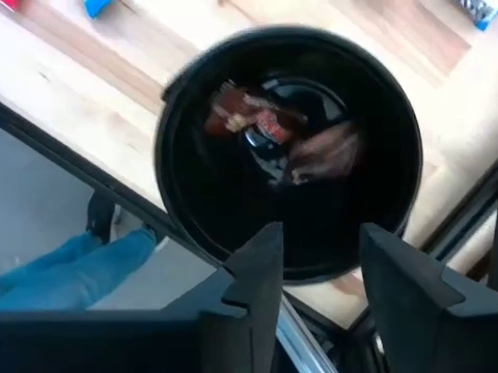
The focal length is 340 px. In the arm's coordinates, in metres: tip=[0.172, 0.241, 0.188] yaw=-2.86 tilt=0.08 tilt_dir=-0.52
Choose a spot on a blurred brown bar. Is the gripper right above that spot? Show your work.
Blurred brown bar: at (253, 116)
Going straight down, the gripper lands at: (324, 150)
Offset right in the image ~ -0.046 m
Offset up in the image ~ 0.028 m
Image right, in the arm's axes = (cos(yaw), sin(yaw)) = (cos(-2.86), sin(-2.86)) = (-0.961, -0.278)
Image up, in the arm's axes = (-sin(yaw), cos(yaw)) = (0.278, -0.961)
Move = offset right * image right + offset up * image up = -0.046 * (-0.961, -0.278) + 0.028 * (0.278, -0.961) = (0.052, -0.014) m
New position = tip + move = (0.172, 0.241) + (0.052, -0.014) = (0.224, 0.227) m
Length of the move = sqrt(0.052**2 + (-0.014)**2) = 0.054 m
Lined up (within 0.02 m)? 0.054 >= 0.02, so no
